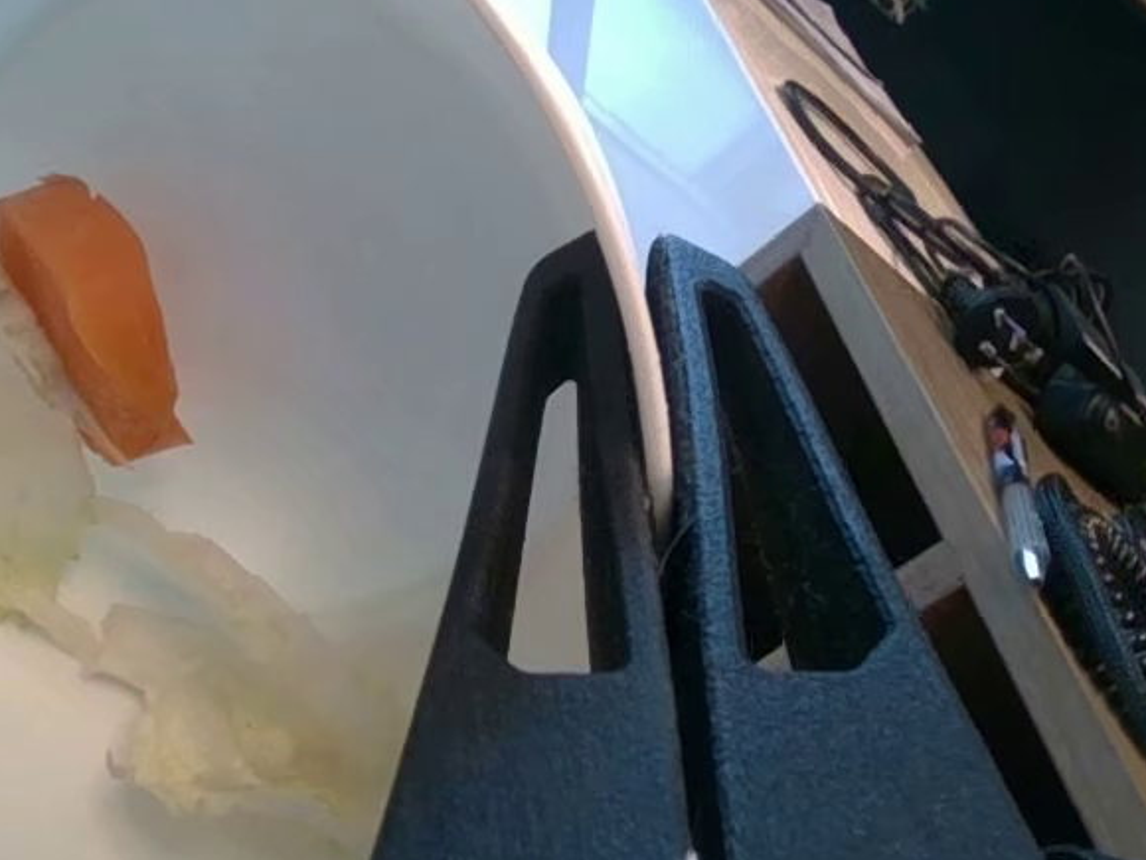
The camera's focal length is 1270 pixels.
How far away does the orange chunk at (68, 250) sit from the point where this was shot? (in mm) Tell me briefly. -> The depth of the orange chunk at (68, 250) is 154 millimeters.
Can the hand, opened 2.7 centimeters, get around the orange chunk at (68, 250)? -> yes
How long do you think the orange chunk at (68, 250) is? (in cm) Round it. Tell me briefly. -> Judging from the image, the orange chunk at (68, 250) is about 4 centimeters long.
